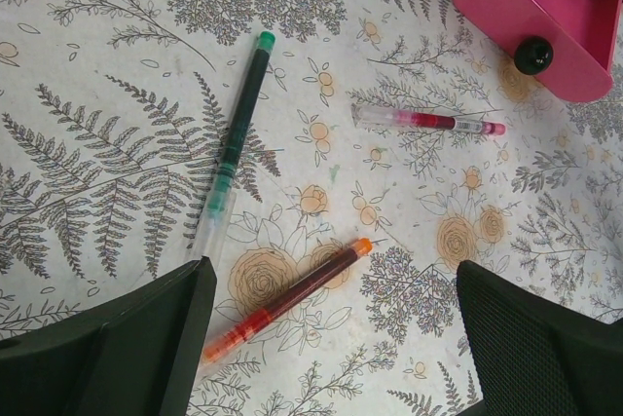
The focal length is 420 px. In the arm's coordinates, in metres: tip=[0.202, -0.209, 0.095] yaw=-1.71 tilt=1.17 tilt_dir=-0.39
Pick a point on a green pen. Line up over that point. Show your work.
Green pen: at (211, 227)
Where the gripper would land: (252, 278)
Gap right in the image: about -0.026 m
Gap up in the image: about 0.024 m
Image right, in the arm's axes = (cos(yaw), sin(yaw)) = (cos(-1.71), sin(-1.71)) = (-0.139, -0.990)
Image up, in the arm's axes = (-sin(yaw), cos(yaw)) = (0.990, -0.139)
Move = gap right * image right + gap up * image up = -0.026 * (-0.139, -0.990) + 0.024 * (0.990, -0.139) = (0.027, 0.022) m
Goal = tip + move = (0.202, -0.209) + (0.027, 0.022) = (0.229, -0.187) m
Length of the move = sqrt(0.027^2 + 0.022^2) = 0.035 m
Lined up before the move (within 0.02 m)? 0.035 >= 0.02, so no
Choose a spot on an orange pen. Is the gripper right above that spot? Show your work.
Orange pen: at (260, 319)
Where the gripper would land: (252, 278)
Gap right in the image: about 0.002 m
Gap up in the image: about -0.021 m
Image right, in the arm's axes = (cos(yaw), sin(yaw)) = (cos(-1.71), sin(-1.71)) = (-0.139, -0.990)
Image up, in the arm's axes = (-sin(yaw), cos(yaw)) = (0.990, -0.139)
Move = gap right * image right + gap up * image up = 0.002 * (-0.139, -0.990) + (-0.021) * (0.990, -0.139) = (-0.021, 0.001) m
Goal = tip + move = (0.202, -0.209) + (-0.021, 0.001) = (0.181, -0.208) m
Length of the move = sqrt((-0.021)^2 + 0.001^2) = 0.021 m
Lined up (within 0.02 m)? 0.021 >= 0.02, so no
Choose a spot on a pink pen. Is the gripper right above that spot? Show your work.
Pink pen: at (369, 115)
Where the gripper would land: (252, 278)
Gap right in the image: about 0.068 m
Gap up in the image: about 0.105 m
Image right, in the arm's axes = (cos(yaw), sin(yaw)) = (cos(-1.71), sin(-1.71)) = (-0.139, -0.990)
Image up, in the arm's axes = (-sin(yaw), cos(yaw)) = (0.990, -0.139)
Move = gap right * image right + gap up * image up = 0.068 * (-0.139, -0.990) + 0.105 * (0.990, -0.139) = (0.094, -0.082) m
Goal = tip + move = (0.202, -0.209) + (0.094, -0.082) = (0.296, -0.291) m
Length of the move = sqrt(0.094^2 + (-0.082)^2) = 0.125 m
Lined up (within 0.02 m)? 0.125 >= 0.02, so no
